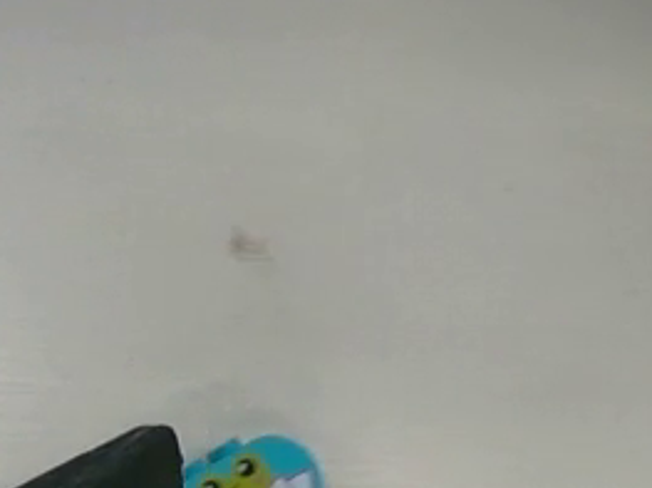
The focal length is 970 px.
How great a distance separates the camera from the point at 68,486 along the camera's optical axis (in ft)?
0.388

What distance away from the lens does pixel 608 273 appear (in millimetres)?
482

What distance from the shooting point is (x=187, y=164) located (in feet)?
1.397

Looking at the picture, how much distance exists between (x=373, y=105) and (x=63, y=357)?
184mm

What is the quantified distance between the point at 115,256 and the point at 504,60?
0.227 m

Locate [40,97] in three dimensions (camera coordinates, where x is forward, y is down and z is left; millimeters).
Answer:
(415, -57, 112)

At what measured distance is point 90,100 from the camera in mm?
422

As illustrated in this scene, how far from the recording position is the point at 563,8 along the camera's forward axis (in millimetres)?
533

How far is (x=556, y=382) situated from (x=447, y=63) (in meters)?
0.168

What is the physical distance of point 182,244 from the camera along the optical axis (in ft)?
1.354

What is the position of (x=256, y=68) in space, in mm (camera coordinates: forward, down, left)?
(454, -78, 29)

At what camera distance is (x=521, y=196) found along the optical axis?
0.480 metres

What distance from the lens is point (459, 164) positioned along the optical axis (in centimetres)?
47.4

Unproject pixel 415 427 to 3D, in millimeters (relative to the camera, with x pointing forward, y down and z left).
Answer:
(418, 80, -39)

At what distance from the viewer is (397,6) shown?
49.3 centimetres

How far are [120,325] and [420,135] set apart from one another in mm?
170
